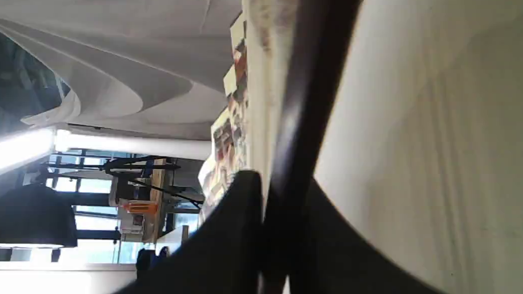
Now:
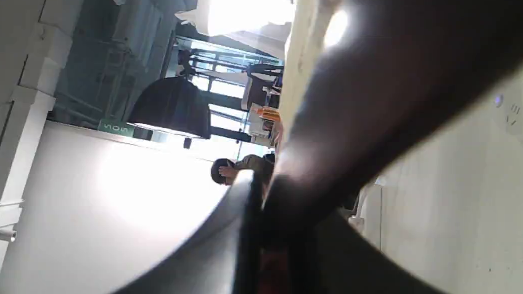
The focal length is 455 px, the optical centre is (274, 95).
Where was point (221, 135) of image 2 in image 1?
[91, 238]
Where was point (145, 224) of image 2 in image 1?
out of view
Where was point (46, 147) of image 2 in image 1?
out of view
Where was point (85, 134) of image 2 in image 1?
out of view
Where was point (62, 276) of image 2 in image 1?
out of view
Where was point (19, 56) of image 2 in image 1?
out of view
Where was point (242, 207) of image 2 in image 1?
on the gripper
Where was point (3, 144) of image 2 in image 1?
out of view
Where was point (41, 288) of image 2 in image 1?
out of view
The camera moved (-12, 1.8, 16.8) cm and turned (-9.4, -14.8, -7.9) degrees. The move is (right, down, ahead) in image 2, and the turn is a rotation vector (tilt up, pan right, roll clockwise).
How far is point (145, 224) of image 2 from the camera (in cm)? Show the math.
In image 1: out of view, so can't triangulate
Estimated depth ≈ 383.4 cm
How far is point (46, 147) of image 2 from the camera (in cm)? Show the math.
In image 1: out of view, so can't triangulate
Estimated depth ≈ 403.4 cm
